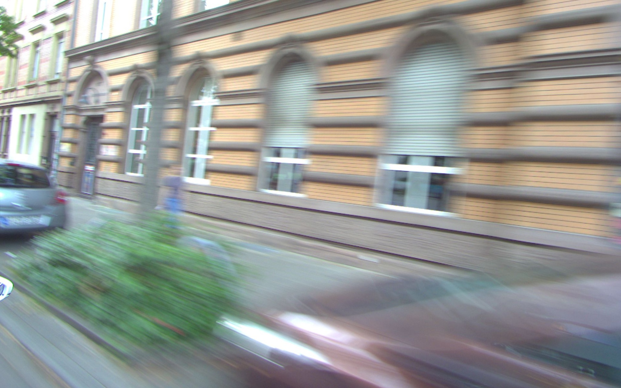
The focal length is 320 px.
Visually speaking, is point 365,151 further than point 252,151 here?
No

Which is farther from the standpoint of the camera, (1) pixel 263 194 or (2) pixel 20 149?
(2) pixel 20 149

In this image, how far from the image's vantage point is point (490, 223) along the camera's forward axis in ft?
17.0

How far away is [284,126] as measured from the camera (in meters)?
7.92

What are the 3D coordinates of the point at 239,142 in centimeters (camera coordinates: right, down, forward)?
(-188, -151, 825)

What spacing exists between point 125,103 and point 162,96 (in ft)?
29.6

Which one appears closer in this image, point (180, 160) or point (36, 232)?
point (36, 232)

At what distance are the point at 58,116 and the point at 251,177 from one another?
38.1 ft

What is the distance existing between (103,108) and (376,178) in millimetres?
11473

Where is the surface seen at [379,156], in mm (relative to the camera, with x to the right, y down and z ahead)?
(1313, -857, 6233)

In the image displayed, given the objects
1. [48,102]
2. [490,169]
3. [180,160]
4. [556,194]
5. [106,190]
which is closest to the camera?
[556,194]

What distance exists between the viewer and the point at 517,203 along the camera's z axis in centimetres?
483

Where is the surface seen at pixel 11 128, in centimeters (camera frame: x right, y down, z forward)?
(-1585, -378, 1682)

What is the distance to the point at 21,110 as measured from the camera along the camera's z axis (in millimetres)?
16234

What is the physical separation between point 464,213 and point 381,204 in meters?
1.62

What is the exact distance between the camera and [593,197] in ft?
14.2

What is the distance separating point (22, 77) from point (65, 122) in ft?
20.2

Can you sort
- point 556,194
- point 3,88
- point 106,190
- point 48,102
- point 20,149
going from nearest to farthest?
point 556,194, point 106,190, point 48,102, point 20,149, point 3,88

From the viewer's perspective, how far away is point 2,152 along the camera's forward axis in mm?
17459

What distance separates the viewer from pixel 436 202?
12.0 metres

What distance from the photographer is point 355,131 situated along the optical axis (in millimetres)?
6541

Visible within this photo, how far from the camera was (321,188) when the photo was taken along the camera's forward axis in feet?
22.6

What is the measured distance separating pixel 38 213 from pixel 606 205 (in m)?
8.88
